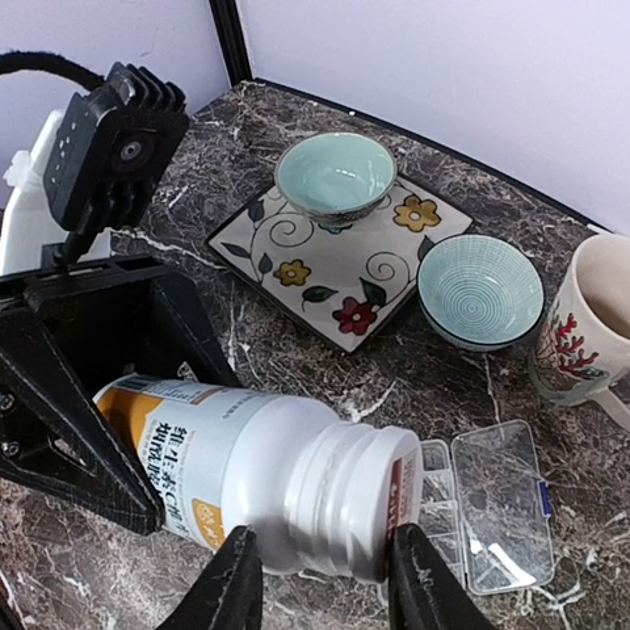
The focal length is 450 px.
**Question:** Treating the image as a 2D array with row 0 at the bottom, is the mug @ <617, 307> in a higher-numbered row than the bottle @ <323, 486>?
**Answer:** yes

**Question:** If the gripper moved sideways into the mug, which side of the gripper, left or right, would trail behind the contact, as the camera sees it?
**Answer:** left

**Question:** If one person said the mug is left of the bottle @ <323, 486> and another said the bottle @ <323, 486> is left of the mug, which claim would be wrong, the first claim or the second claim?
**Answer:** the first claim

